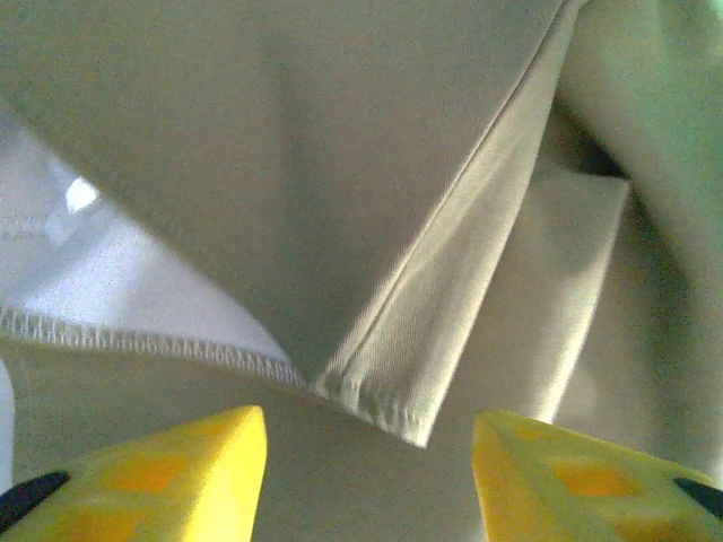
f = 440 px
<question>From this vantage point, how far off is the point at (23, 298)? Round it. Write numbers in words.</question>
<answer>sixteen centimetres</answer>
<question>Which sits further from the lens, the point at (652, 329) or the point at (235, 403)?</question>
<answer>the point at (652, 329)</answer>
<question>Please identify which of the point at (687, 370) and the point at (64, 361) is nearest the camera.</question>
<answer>the point at (64, 361)</answer>
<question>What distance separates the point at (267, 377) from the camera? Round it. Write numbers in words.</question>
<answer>seventeen centimetres</answer>
